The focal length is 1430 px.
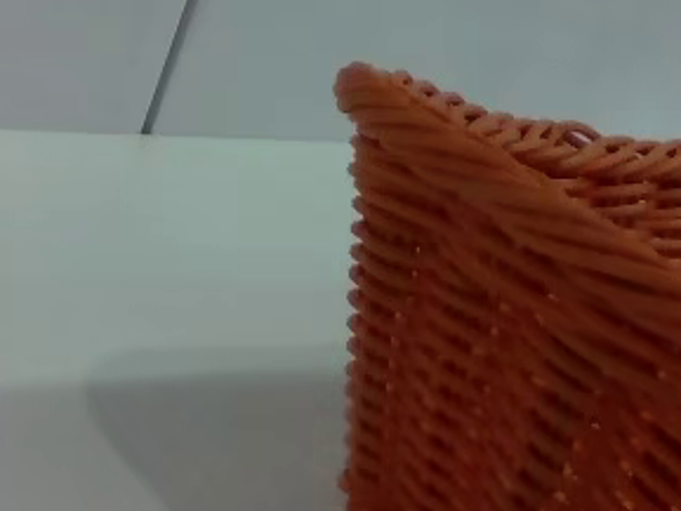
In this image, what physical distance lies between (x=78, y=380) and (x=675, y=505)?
0.179m

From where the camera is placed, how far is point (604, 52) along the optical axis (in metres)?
0.731

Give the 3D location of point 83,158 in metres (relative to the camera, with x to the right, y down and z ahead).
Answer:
(-0.095, -0.036, 0.523)

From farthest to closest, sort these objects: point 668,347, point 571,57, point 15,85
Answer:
point 571,57, point 15,85, point 668,347

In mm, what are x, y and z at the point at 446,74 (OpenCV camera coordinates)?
(48, -83, 661)

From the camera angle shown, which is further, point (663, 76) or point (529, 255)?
point (663, 76)

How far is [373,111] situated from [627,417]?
0.257ft

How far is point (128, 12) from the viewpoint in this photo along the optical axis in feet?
1.703

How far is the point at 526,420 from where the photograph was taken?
281mm

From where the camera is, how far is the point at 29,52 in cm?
50.2

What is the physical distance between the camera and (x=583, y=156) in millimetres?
370

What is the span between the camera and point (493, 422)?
28.8 cm

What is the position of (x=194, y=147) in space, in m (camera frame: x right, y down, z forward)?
(-0.059, -0.044, 0.576)

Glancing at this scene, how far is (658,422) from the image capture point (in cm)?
25.7

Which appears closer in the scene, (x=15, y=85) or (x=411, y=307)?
(x=411, y=307)

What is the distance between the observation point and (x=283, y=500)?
1.205 ft

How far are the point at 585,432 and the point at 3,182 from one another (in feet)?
0.877

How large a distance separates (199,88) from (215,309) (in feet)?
0.469

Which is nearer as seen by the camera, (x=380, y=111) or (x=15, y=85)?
(x=380, y=111)

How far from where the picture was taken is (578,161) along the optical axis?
368mm

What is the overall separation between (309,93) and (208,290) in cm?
17.2

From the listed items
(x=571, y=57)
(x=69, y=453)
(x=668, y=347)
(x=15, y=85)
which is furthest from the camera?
(x=571, y=57)

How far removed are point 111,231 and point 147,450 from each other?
0.130 metres
